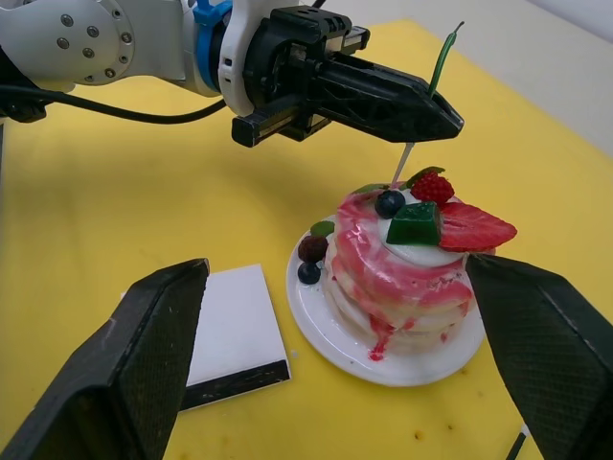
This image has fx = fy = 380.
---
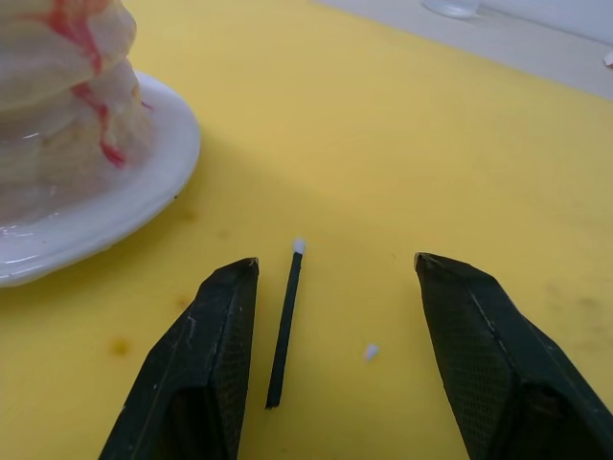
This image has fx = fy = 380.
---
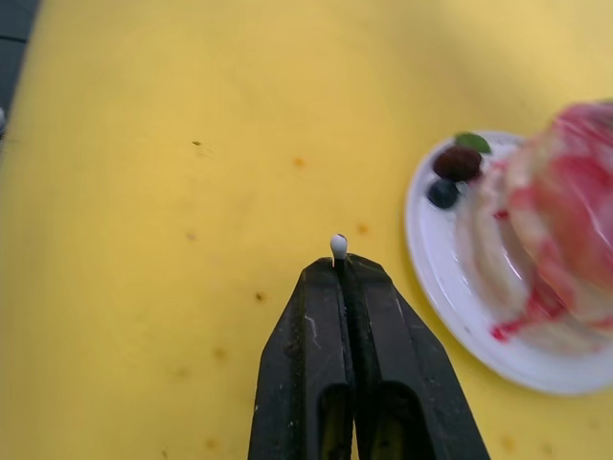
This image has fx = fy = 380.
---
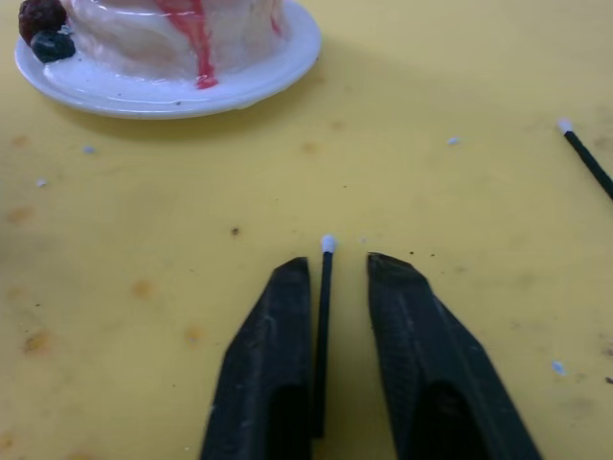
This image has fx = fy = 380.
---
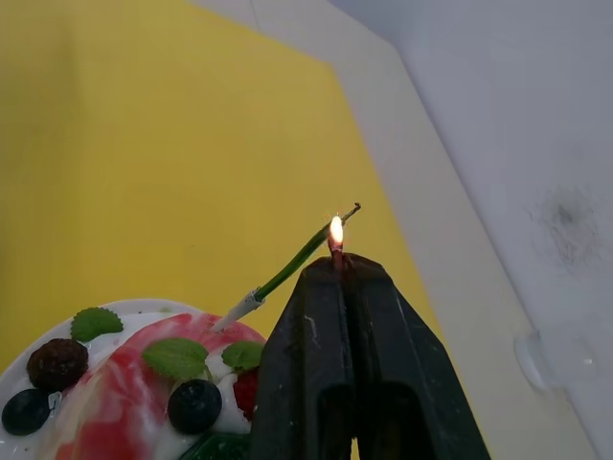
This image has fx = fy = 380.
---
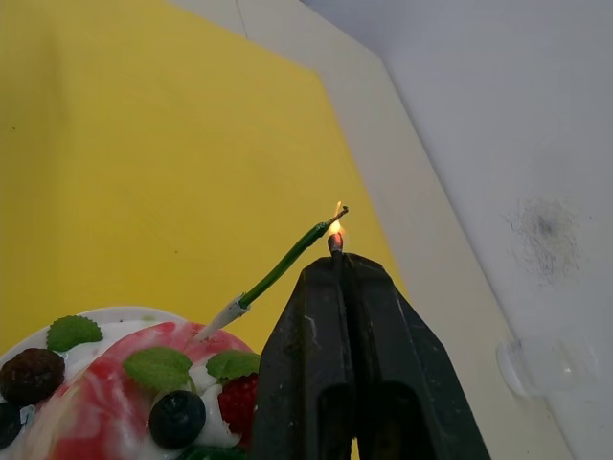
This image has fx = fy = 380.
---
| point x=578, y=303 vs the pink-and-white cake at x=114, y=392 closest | the pink-and-white cake at x=114, y=392 |
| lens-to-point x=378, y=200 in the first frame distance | 18.5 centimetres |
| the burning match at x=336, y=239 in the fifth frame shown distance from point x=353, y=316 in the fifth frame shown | 3.7 centimetres |
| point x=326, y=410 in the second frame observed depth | 8.7 centimetres |
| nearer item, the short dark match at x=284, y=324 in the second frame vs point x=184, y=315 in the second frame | point x=184, y=315 in the second frame |
